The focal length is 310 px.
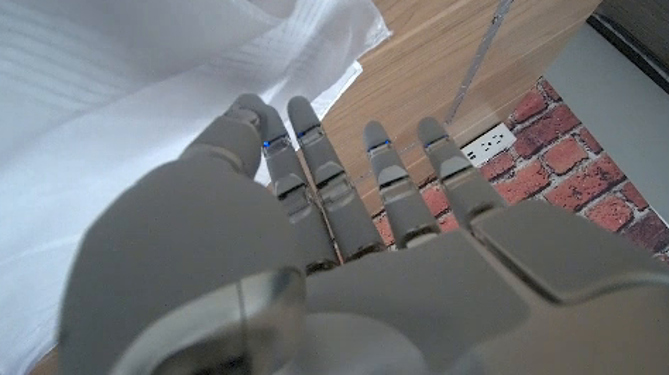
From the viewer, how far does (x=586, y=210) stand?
2.265 ft

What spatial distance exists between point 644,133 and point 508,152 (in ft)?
3.621

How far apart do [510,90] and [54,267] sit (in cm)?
60.3

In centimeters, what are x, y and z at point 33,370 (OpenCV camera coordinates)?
(-34.3, 19.0, 35.2)

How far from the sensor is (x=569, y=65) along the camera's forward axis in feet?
4.865

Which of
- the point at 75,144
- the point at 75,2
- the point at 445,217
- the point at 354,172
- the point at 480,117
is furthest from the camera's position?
the point at 445,217

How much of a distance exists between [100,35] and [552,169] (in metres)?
0.832

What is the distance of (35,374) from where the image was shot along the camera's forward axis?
0.369m

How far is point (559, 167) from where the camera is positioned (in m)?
0.718

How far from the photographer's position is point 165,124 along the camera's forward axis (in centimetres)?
16.5

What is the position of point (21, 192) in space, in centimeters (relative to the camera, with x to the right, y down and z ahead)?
(-16.0, 0.2, 15.5)

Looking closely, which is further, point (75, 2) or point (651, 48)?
point (651, 48)

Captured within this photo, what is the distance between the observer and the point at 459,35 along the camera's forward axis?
279 mm

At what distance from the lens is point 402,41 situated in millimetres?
238

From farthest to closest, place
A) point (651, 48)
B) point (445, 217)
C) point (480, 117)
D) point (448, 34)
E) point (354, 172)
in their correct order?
point (651, 48), point (445, 217), point (480, 117), point (354, 172), point (448, 34)

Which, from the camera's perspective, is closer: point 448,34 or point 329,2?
point 329,2

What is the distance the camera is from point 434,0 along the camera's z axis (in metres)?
0.219

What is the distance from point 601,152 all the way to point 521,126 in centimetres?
17.0

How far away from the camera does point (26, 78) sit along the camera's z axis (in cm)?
11.3

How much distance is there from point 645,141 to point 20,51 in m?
1.882

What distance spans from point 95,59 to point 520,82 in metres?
0.561

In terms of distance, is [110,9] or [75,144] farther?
[75,144]

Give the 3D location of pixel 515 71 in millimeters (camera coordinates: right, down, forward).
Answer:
(258, -154, 453)
